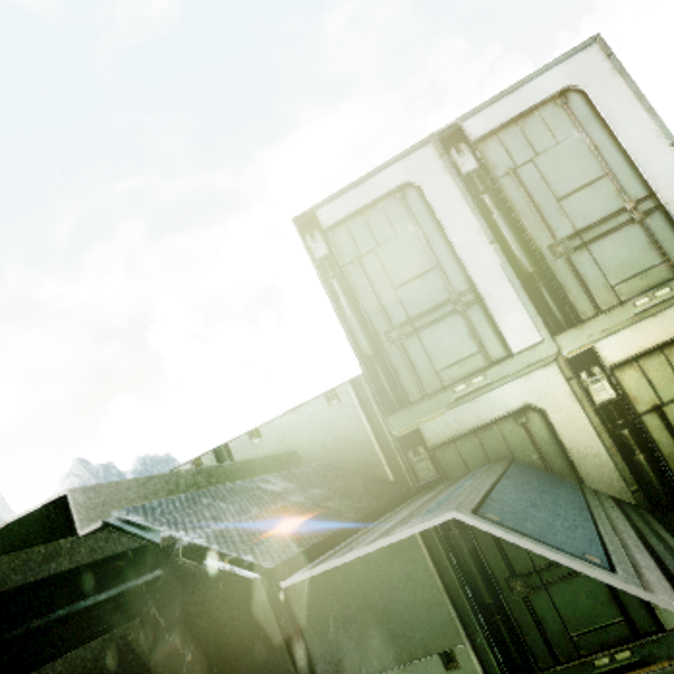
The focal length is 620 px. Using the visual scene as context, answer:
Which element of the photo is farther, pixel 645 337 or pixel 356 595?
pixel 356 595

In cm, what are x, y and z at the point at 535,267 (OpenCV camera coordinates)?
(192, -69, 617)

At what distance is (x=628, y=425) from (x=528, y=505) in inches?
104

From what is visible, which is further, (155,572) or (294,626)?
(155,572)

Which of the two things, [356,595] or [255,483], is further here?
[356,595]

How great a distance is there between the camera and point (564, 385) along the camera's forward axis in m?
5.94

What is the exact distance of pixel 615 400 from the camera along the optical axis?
5.80 metres

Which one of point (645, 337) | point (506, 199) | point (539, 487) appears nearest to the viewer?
point (539, 487)

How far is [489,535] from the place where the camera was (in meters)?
6.03

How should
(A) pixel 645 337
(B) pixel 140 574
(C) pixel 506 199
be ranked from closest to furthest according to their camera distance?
(A) pixel 645 337, (C) pixel 506 199, (B) pixel 140 574

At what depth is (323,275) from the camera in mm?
6864

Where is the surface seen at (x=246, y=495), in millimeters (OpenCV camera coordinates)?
(-658, 1120, 4399)

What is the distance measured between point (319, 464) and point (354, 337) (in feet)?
4.55

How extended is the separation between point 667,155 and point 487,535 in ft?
12.8

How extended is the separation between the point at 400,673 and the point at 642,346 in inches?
150

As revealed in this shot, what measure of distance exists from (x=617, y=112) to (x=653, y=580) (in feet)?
15.5

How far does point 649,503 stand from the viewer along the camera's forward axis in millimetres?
5632

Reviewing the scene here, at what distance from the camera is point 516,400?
6.05 meters

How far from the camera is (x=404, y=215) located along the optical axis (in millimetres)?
6619

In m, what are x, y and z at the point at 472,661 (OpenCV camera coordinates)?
(1.23, 2.99, 5.94)

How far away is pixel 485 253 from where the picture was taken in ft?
20.6

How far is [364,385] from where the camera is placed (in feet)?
21.4

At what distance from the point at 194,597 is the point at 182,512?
12.5ft
